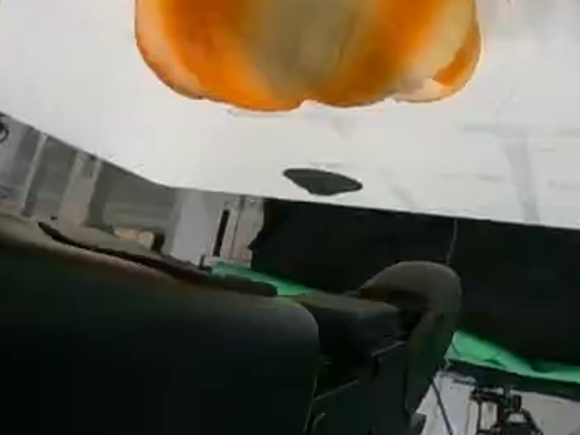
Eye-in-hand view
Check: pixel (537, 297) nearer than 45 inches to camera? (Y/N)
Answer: Y
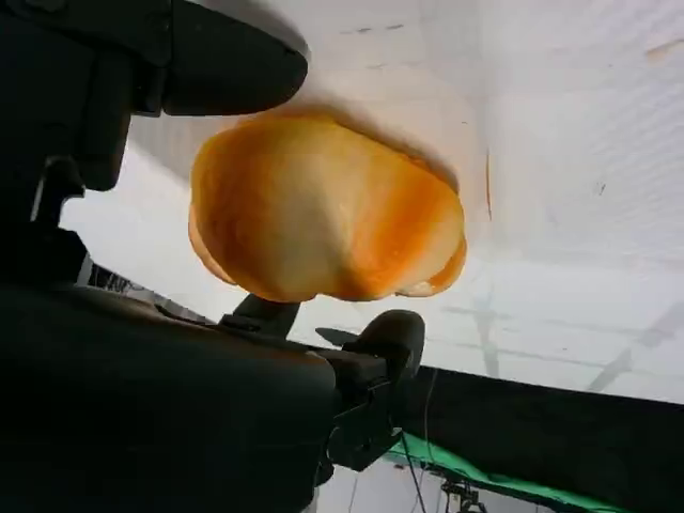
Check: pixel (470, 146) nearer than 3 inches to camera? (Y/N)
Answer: N
